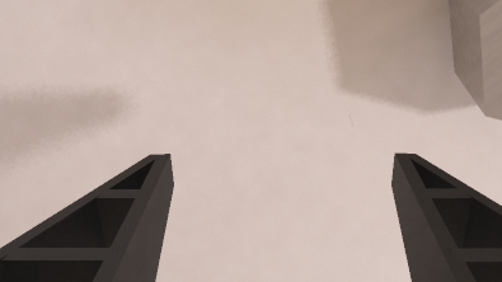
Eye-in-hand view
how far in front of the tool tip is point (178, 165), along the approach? Moving straight along its axis, the tool tip reaches the level of point (178, 165) after 0.040 m.
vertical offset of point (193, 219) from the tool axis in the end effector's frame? Seen from the wrist camera, point (193, 219) sits off the gripper axis vertically, at 0.046 m down.
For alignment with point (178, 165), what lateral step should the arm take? The TCP must translate sideways to align with point (178, 165), by 0.026 m to the left.
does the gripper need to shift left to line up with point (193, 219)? Yes.
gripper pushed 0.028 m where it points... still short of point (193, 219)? Yes.
